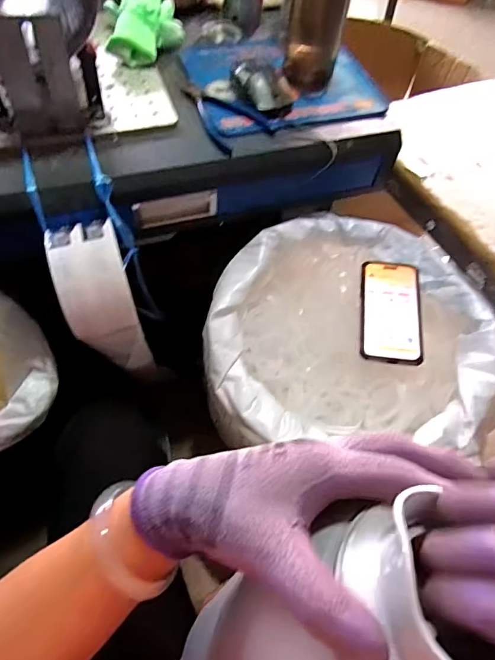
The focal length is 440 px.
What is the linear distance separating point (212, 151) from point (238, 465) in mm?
427

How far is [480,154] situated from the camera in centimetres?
71.7

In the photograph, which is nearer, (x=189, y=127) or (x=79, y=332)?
(x=79, y=332)

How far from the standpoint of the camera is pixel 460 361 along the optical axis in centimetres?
58.5

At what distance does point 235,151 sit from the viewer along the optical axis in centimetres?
53.8

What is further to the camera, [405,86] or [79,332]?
[405,86]

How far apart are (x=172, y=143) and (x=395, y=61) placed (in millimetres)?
1068

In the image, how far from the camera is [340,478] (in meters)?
0.225

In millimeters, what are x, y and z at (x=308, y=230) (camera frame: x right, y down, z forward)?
(87, -142, 632)

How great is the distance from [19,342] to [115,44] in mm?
460

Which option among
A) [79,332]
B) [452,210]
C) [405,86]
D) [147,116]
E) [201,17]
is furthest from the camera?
[405,86]

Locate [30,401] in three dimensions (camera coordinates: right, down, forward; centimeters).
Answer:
(-31.6, 10.5, 64.3)

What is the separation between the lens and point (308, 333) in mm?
622

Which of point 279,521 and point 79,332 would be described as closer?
point 279,521

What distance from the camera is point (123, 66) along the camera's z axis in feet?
1.971

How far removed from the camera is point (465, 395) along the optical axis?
552 mm

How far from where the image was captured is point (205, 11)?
0.717 m

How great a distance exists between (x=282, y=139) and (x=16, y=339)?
509mm

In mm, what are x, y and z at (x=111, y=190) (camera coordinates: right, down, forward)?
(-156, -160, 505)

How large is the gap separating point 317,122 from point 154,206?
244mm

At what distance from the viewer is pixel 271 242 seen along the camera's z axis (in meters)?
0.626

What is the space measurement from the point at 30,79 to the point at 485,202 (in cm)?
60.2

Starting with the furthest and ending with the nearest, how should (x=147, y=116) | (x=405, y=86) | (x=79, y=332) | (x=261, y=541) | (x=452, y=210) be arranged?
(x=405, y=86) > (x=452, y=210) > (x=147, y=116) > (x=79, y=332) > (x=261, y=541)
